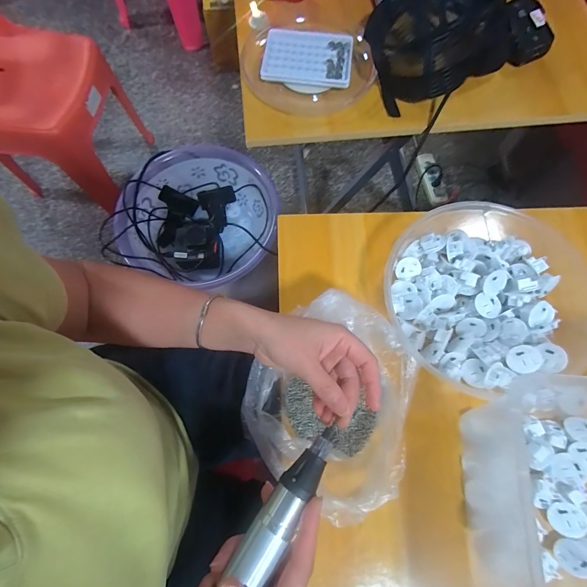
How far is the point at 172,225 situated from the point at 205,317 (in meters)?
0.47

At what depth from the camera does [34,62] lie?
110.0 centimetres

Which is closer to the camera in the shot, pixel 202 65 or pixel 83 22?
pixel 202 65

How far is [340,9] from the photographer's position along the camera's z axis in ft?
2.29

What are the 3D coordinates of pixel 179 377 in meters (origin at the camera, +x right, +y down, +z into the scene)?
(-0.155, 0.117, 0.439)

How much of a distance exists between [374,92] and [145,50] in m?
1.56

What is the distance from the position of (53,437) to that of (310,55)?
1.989ft

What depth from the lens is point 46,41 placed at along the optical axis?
1077 millimetres

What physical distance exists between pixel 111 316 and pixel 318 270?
258 millimetres

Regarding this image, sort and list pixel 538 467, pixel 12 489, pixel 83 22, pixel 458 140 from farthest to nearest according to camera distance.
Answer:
pixel 83 22
pixel 458 140
pixel 538 467
pixel 12 489

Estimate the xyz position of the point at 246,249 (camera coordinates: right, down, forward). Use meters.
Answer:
(-0.098, -0.088, 0.679)

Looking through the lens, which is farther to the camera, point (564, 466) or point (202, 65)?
point (202, 65)

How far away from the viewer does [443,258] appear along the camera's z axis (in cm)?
43.7

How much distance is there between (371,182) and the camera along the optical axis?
1.17 m

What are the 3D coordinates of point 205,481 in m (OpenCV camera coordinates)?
(-0.146, 0.314, 0.524)

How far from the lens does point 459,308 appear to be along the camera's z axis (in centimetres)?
42.6

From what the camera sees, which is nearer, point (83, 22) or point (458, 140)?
point (458, 140)

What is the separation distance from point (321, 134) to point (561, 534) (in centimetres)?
57.8

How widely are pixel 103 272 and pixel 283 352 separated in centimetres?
21.5

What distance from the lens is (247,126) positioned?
500 mm

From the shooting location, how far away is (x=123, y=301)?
33.3 cm

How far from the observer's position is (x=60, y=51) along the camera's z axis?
1.06 meters

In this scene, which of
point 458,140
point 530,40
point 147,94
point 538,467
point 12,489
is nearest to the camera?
point 12,489
